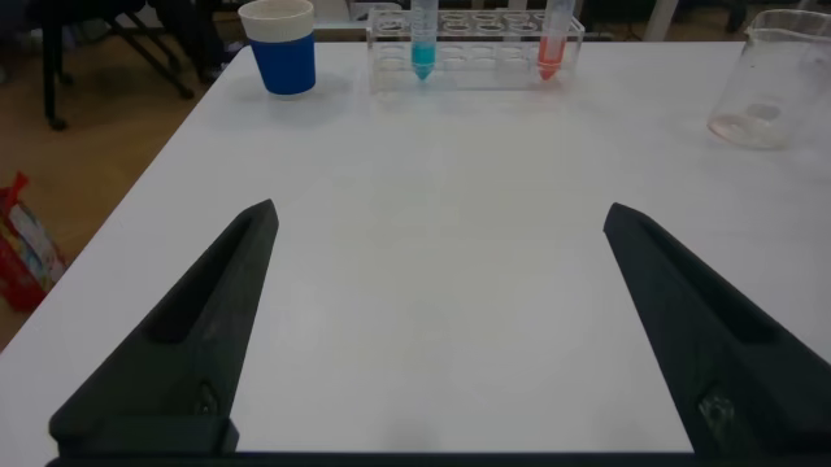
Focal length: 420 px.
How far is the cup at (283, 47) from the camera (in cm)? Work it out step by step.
Actual size ≈ 6.4 cm
Edges: (252, 48), (313, 47)
Size in pixels = sqrt((313 - 252)^2 + (48 - 47)^2) = 61 px
Distance = focal length * actual size / size in pixels = 420 * 6.4 / 61 = 44.1 cm
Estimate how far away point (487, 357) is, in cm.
24.7
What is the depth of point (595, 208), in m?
0.344
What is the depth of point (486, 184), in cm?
36.8
